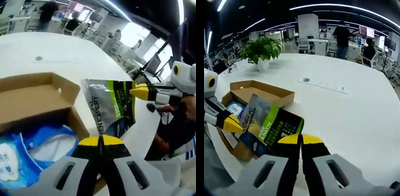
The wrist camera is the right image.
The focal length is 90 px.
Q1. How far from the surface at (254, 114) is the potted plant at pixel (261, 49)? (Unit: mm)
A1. 590 mm

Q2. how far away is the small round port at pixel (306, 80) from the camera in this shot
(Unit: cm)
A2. 49.7 cm

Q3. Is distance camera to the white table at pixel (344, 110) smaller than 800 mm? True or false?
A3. True

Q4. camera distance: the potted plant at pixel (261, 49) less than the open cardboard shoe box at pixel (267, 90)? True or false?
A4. False

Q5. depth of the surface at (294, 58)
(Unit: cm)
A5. 85.2 cm

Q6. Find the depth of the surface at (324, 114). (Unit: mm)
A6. 309 mm

